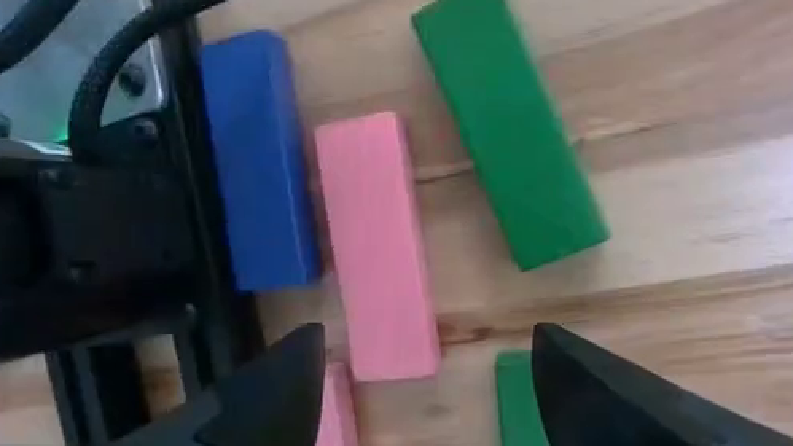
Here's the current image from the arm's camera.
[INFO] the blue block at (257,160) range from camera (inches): 6.3
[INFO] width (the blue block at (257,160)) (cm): 2.8
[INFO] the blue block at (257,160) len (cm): 8.0
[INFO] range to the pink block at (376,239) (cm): 16.0
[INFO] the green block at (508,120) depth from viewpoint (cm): 14.6
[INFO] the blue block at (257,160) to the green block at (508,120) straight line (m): 0.077
